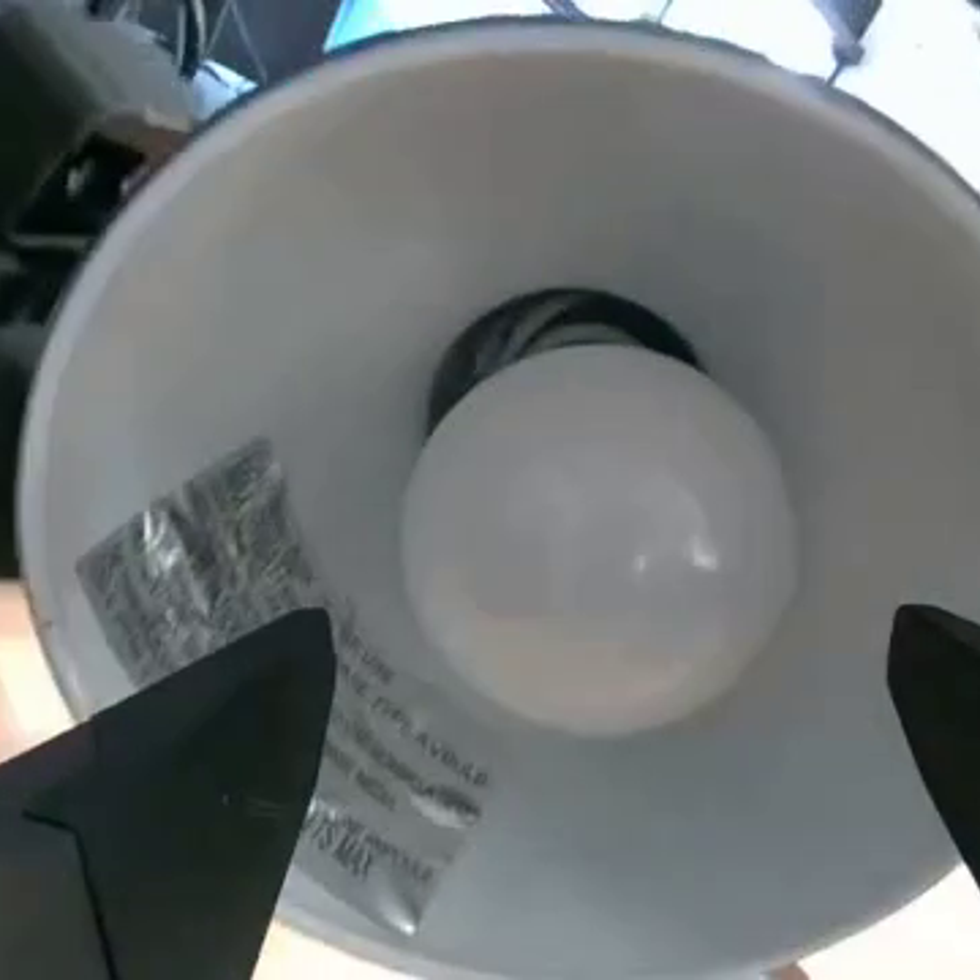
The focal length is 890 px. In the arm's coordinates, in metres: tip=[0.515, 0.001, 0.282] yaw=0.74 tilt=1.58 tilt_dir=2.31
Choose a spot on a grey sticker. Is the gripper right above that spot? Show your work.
Grey sticker: pixel (153, 570)
Spot straight below the gripper: (447, 908)
Error right in the picture: about -0.058 m
Error up in the picture: about 0.016 m
Picture right, in the arm's axes = (cos(yaw), sin(yaw)) = (cos(0.74), sin(0.74)) = (0.738, 0.674)
Picture up, in the arm's axes = (-sin(yaw), cos(yaw)) = (-0.674, 0.738)
Move = error right * picture right + error up * picture up = -0.058 * (0.738, 0.674) + 0.016 * (-0.674, 0.738) = (-0.054, -0.027) m
New position = tip + move = (0.515, 0.001) + (-0.054, -0.027) = (0.461, -0.026) m
Distance to move = sqrt((-0.054)^2 + (-0.027)^2) = 0.060 m
Lined up (within 0.02 m)? 0.060 >= 0.02, so no
